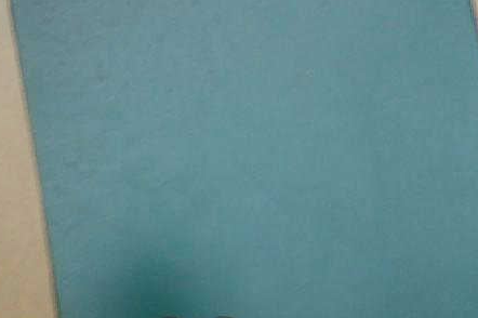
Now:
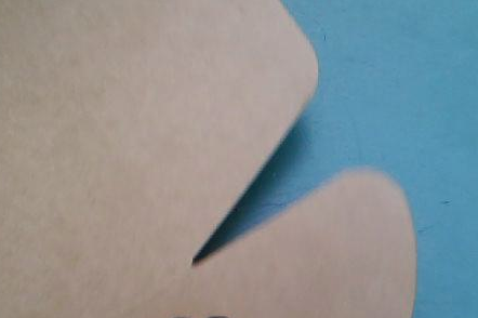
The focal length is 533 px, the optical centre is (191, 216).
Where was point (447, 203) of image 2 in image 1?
out of view
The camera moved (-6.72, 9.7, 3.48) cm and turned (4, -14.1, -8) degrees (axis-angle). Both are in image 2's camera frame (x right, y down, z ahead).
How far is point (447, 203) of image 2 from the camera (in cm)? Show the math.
Match in image 1: out of view, so can't triangulate
Depth by eye ≈ 26.3 cm
